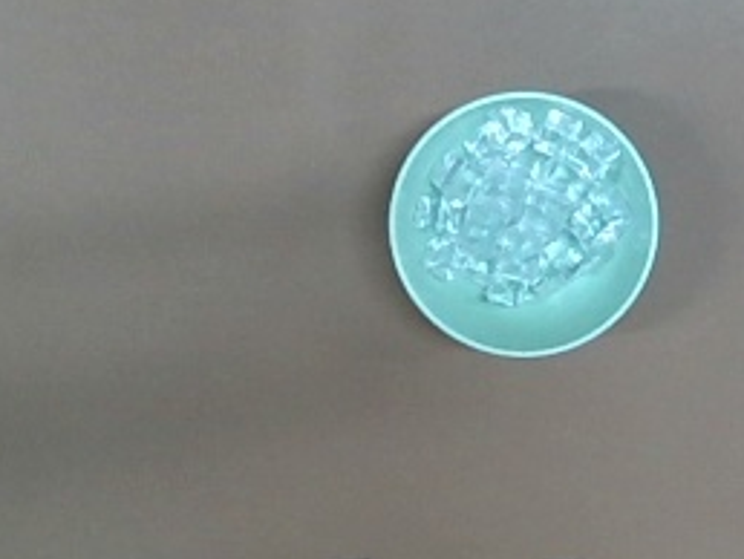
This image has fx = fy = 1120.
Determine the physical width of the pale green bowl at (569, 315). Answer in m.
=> Around 0.135 meters across.
